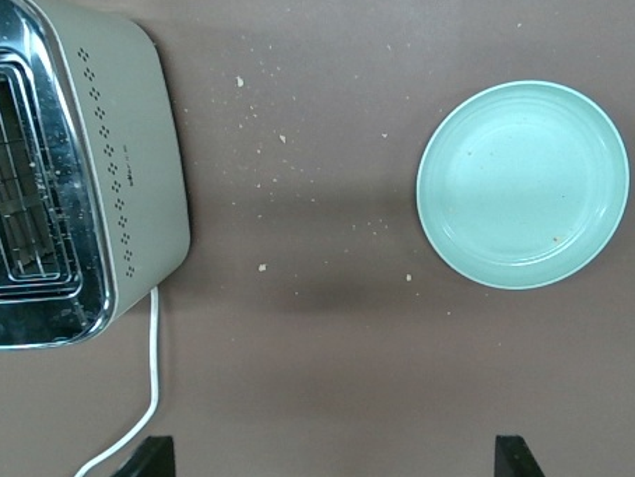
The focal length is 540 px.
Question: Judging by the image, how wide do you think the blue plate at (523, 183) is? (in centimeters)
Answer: 20 cm

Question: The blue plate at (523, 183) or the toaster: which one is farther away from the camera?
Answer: the blue plate

